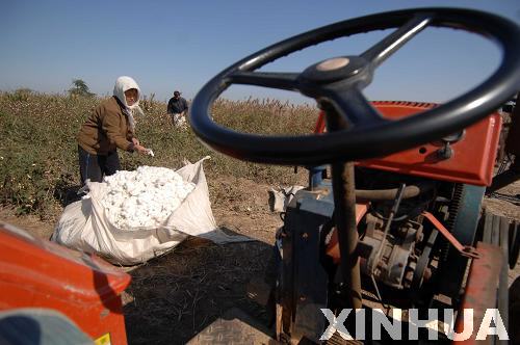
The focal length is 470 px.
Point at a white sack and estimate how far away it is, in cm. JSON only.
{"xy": [140, 240], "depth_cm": 326.1}
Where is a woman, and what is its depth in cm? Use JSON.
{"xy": [109, 132], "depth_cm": 398.1}
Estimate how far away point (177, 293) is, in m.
3.15
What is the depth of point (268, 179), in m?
5.51
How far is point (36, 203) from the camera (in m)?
4.27
